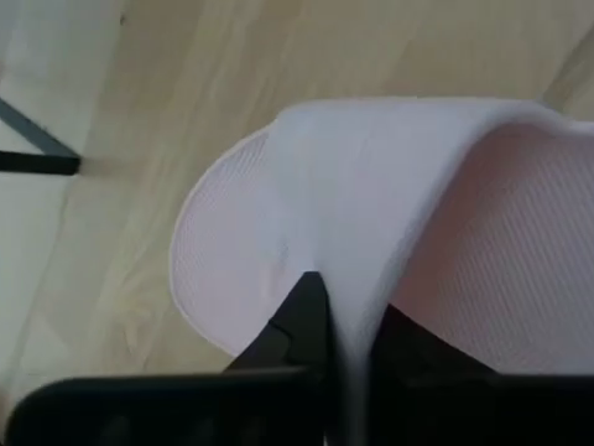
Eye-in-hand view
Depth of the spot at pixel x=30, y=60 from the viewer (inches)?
9.6 in
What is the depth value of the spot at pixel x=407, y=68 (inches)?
5.5 in
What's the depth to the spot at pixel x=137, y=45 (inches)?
7.8 in
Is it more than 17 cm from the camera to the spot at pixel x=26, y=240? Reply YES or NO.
YES
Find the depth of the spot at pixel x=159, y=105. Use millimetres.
195 mm
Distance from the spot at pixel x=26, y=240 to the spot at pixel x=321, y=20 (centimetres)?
23.1 cm
